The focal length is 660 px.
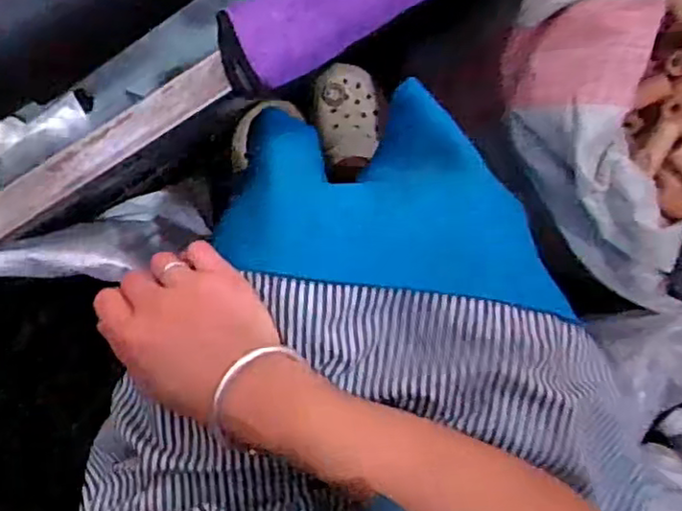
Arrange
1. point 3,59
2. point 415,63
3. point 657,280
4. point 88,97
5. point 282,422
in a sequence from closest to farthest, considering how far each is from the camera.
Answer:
1. point 282,422
2. point 3,59
3. point 657,280
4. point 88,97
5. point 415,63

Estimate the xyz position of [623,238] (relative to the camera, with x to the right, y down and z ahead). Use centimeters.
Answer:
(24.6, -1.5, 58.6)

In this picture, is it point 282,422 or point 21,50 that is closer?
point 282,422

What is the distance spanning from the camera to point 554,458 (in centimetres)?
42.0

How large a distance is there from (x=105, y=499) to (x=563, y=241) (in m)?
0.456

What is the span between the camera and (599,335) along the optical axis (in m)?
0.644

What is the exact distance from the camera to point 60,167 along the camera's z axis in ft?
1.654

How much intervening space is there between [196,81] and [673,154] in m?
0.432

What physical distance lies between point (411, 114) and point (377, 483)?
0.997 feet

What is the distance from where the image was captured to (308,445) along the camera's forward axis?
1.272ft

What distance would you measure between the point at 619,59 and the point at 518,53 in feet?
0.300

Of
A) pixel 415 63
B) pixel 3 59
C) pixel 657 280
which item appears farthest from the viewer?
pixel 415 63

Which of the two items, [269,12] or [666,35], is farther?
[666,35]

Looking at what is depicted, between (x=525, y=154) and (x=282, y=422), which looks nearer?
(x=282, y=422)

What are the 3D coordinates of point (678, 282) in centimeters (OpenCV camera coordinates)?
(28.6, 2.3, 57.1)

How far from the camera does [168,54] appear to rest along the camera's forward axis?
761 mm

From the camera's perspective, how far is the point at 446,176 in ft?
1.633

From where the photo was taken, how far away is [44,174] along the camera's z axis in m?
0.503

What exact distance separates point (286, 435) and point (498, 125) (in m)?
0.387

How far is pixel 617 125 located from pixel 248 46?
0.306 m

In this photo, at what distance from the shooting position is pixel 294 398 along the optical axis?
0.399 meters

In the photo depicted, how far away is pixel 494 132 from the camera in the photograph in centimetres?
64.8

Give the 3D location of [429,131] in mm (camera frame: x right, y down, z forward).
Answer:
(70, -98, 524)
